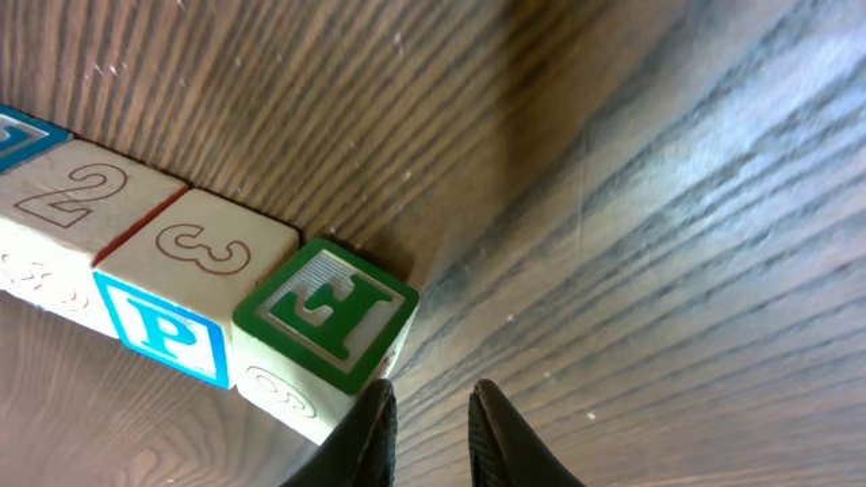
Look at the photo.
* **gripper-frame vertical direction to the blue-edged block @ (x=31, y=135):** up
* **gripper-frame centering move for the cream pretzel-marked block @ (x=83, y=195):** left: 8 cm, up: 4 cm
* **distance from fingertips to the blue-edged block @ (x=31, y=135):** 11 cm
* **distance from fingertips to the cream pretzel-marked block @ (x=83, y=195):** 9 cm
